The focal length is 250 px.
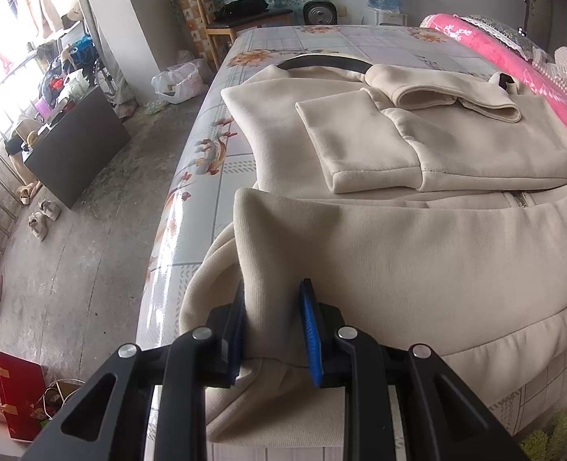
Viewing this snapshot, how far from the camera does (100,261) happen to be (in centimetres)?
74.1

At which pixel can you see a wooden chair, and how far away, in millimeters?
(260,19), 900 millimeters

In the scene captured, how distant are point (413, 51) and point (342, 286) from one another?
46.5 cm

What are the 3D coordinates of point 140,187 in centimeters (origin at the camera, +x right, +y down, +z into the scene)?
(-60.2, -18.2, 90.8)

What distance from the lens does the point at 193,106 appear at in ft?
3.910

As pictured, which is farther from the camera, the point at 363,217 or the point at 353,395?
the point at 363,217

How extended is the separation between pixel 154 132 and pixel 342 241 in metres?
1.337

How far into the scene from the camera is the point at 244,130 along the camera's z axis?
0.652ft

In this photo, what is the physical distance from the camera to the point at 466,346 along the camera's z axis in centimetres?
9.3

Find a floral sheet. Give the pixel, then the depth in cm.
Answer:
[314, 39], 37.4 cm

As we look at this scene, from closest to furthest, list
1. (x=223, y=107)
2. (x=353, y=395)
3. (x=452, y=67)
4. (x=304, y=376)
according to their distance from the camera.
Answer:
(x=353, y=395), (x=304, y=376), (x=223, y=107), (x=452, y=67)

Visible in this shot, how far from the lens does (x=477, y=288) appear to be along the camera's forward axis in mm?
106

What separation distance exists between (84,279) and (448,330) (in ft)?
3.478

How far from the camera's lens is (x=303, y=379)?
3.83 inches

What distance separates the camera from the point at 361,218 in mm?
130

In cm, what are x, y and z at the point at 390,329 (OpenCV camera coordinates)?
(5.3, 4.8, 10.6)

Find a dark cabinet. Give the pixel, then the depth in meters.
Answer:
(72, 144), 0.823 meters

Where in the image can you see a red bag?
(20, 397)

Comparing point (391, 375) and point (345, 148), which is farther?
point (345, 148)

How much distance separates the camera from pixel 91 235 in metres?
0.814

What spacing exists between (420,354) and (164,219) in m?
0.193

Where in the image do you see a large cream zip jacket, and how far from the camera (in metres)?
(414, 252), 0.121 metres
